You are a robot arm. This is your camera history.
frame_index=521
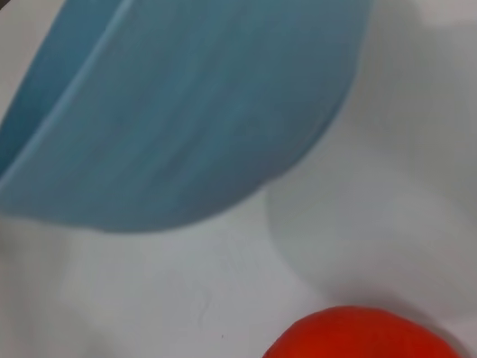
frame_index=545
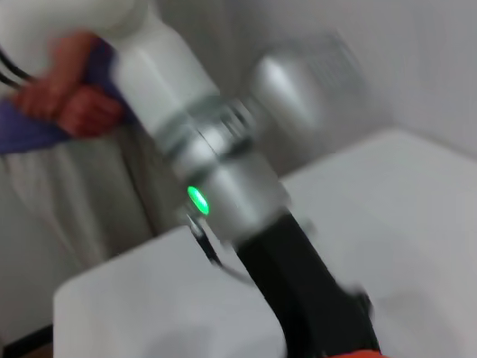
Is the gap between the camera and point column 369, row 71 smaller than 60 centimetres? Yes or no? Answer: No
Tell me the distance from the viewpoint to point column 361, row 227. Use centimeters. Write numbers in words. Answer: Sixty-six centimetres
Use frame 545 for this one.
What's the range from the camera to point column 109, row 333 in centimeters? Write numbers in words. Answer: Sixty-five centimetres
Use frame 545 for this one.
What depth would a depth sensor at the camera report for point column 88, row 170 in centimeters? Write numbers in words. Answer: One hundred four centimetres
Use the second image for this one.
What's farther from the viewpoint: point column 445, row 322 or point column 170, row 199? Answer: Point column 170, row 199
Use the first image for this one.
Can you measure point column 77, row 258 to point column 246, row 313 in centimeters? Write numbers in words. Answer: Thirteen centimetres
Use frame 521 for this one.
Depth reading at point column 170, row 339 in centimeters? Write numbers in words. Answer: Twenty-six centimetres
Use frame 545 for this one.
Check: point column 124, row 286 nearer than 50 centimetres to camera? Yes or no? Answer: No
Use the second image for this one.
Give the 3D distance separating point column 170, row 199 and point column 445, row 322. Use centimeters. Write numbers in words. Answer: Seventy-two centimetres
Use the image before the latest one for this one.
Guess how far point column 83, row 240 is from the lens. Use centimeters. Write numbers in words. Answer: Thirty-three centimetres
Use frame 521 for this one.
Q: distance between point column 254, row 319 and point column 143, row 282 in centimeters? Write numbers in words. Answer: Seven centimetres
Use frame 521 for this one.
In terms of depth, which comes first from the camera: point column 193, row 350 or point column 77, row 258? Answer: Point column 193, row 350
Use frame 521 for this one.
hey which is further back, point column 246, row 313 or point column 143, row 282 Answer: Point column 143, row 282
